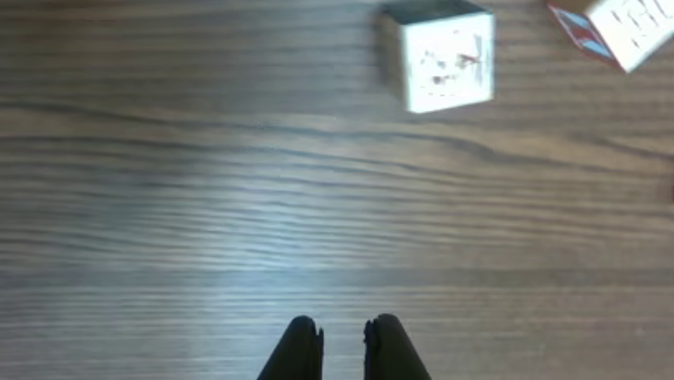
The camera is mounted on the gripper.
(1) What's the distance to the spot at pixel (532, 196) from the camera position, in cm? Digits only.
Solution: 25
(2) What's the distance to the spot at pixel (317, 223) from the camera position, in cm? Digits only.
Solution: 23
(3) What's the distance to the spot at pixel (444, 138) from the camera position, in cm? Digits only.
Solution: 22
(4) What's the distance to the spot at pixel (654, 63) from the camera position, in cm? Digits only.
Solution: 23
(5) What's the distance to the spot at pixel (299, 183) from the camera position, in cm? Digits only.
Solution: 22
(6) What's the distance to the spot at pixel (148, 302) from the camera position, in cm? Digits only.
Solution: 24
